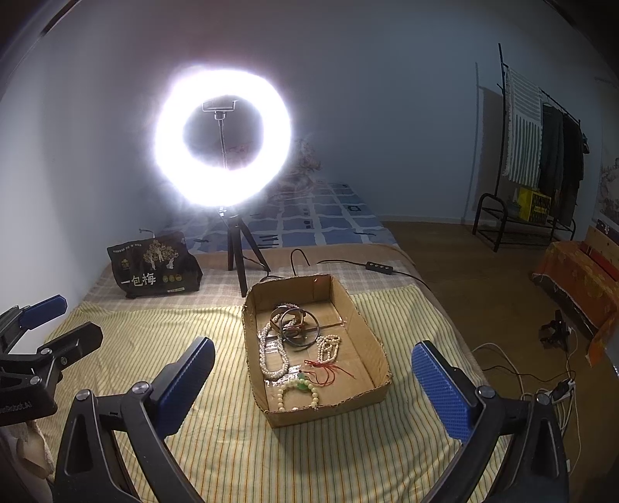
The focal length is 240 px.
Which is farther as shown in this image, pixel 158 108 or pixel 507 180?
pixel 507 180

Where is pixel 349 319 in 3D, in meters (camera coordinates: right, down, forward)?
(0.065, 0.086, 0.402)

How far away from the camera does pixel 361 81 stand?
4.131 feet

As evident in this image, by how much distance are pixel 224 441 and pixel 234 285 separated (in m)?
0.371

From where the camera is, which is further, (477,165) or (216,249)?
(477,165)

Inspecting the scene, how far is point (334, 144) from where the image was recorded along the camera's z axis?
1.522m

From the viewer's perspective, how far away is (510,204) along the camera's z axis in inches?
52.95

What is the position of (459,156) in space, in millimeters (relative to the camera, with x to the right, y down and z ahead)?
(1239, -941, 1546)

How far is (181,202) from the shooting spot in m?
1.164

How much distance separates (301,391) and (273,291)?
0.205 meters

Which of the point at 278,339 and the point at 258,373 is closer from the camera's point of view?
the point at 258,373

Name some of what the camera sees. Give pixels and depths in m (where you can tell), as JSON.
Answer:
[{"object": "pale bead bracelet", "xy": [297, 395]}, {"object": "shallow cardboard box", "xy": [367, 334], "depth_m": 0.340}, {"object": "red cord", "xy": [328, 367]}, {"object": "white pearl necklace", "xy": [271, 358]}]

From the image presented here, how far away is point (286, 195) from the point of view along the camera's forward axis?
4.007 feet

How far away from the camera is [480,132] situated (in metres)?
1.409

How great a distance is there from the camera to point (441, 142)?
1495mm

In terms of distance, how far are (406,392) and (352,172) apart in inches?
63.85

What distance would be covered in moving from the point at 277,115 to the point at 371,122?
139.3cm

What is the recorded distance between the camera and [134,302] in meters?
0.476
